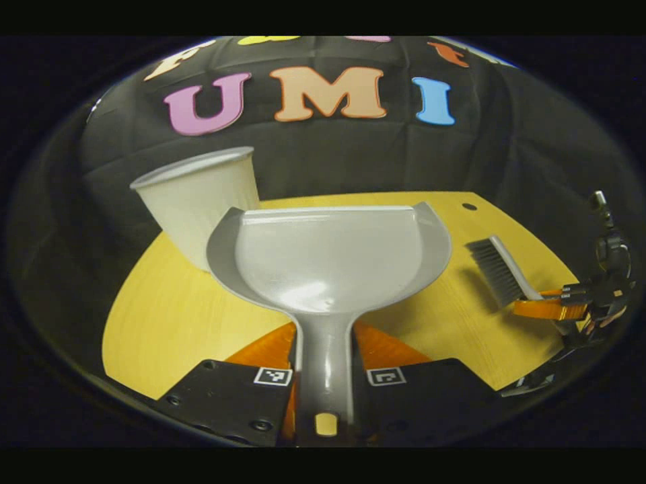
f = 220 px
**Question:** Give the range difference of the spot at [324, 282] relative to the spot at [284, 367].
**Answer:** 9.2cm.

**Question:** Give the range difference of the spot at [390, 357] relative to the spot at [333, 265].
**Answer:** -9.5cm.

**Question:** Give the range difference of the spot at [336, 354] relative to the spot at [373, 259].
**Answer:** -7.7cm.

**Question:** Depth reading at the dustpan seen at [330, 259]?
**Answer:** 18.5cm.

